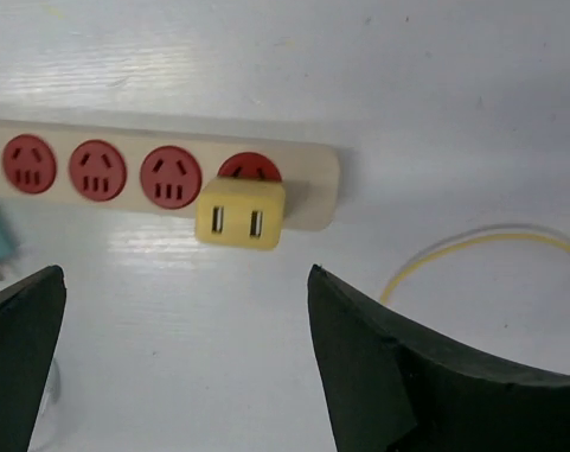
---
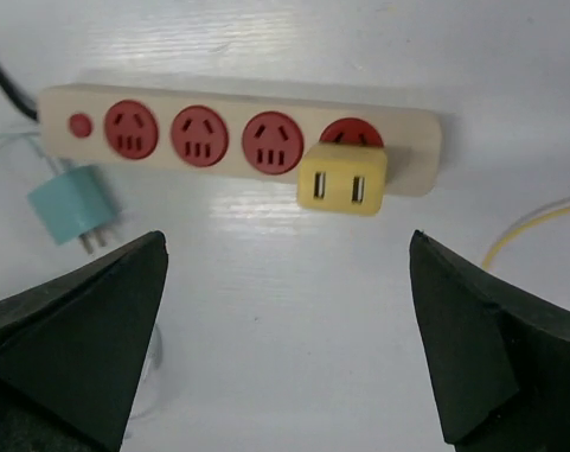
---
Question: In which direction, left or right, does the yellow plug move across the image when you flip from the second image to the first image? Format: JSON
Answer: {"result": "left"}

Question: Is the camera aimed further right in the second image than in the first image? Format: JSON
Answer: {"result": "no"}

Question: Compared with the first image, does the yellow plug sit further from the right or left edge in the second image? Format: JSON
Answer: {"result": "left"}

